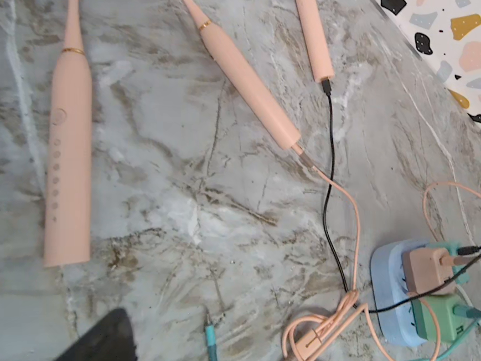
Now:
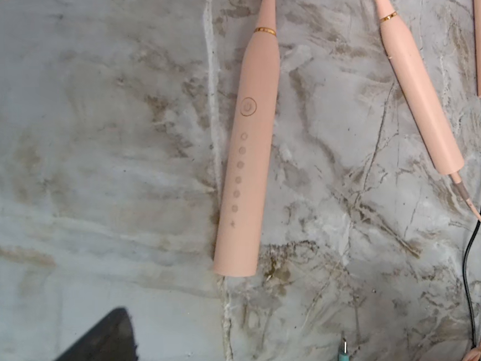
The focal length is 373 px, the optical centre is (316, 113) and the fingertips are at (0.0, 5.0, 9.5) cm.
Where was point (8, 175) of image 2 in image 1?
out of view
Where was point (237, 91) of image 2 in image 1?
[50, 107]
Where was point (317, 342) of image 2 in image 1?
[177, 317]
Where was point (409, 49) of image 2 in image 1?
[229, 49]
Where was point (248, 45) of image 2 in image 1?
[56, 65]
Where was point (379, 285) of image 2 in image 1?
[238, 256]
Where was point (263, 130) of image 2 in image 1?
[78, 134]
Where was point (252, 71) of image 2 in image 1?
[60, 86]
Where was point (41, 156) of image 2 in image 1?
out of view
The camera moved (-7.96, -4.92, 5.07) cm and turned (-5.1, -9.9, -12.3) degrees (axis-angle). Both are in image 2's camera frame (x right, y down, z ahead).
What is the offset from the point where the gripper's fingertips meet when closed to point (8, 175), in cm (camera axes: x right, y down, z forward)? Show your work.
In image 1: out of view, so can't triangulate
Depth by eye ≈ 17.0 cm
Right of the camera ≈ -14.0 cm
Down from the camera ≈ 2.6 cm
Offset = (right, down, depth) - fingertips = (-14.0, 2.6, 17.0) - (0.0, 5.0, 9.5) = (-14.0, -2.4, 7.5) cm
Between the fingers? no
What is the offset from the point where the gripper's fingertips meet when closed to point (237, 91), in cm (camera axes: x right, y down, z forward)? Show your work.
In image 1: (50, 107)
Lens distortion: small
Without the rotation = (50, 107) rotated by (5.1, 9.9, 12.3) degrees = (145, 31)
Shift in x = 145 - 237 = -92 px
Pixels from centre = 145 - 316 = -171 px
Depth = (focal length · move right - pixels from centre · move ahead) / shift = (373 · (-7.96) - (-171) · 5.07) / (-92) = (-2969.08 - (-866.97)) / (-92) = -2102.11 / (-92) = 22.8 cm
Right of the camera = (x - centre x) · depth / focal length = (237 - 316) · 22.8 / 373 = -4.8 cm
Down from the camera = (y - centre y) · depth / focal length = (91 - 113) · 22.8 / 373 = -1.3 cm
Offset = (right, down, depth) - fingertips = (-4.8, -1.3, 22.8) - (0.0, 5.0, 9.5) = (-4.8, -6.3, 13.3) cm
Between the fingers? no
